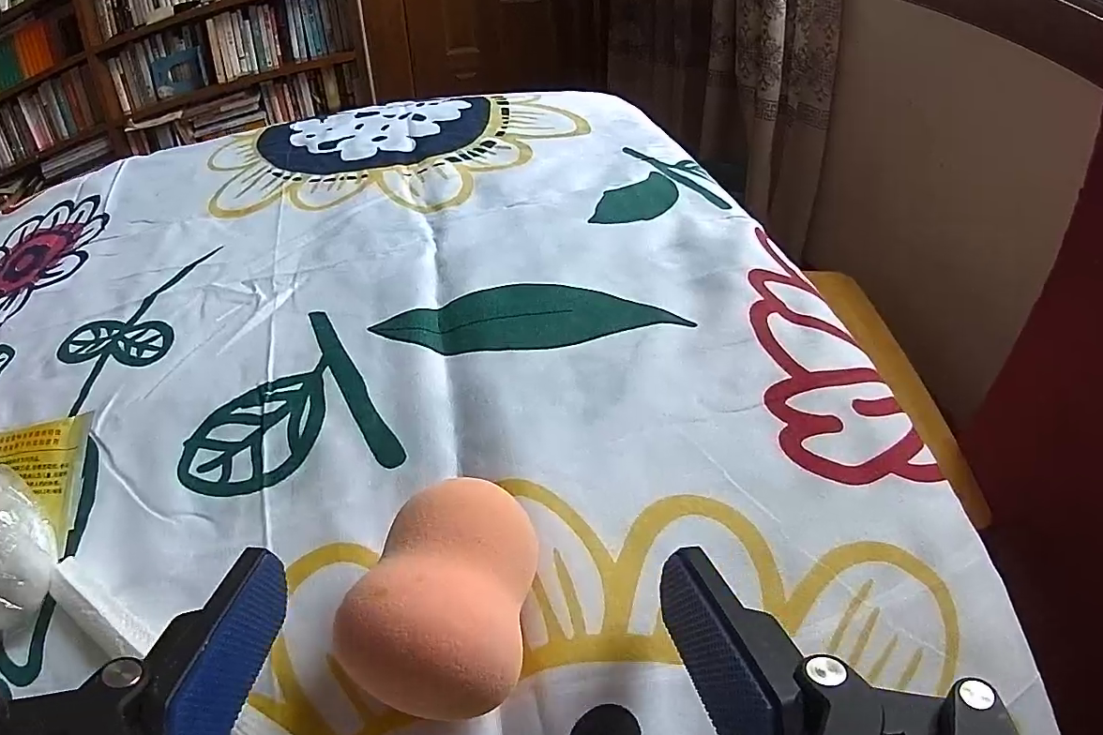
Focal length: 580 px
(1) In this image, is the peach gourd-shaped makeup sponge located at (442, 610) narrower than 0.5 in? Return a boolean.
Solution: false
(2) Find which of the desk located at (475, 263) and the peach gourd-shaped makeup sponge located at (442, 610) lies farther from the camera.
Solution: desk
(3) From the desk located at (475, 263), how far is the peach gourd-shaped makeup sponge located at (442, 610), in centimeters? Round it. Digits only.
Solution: 16
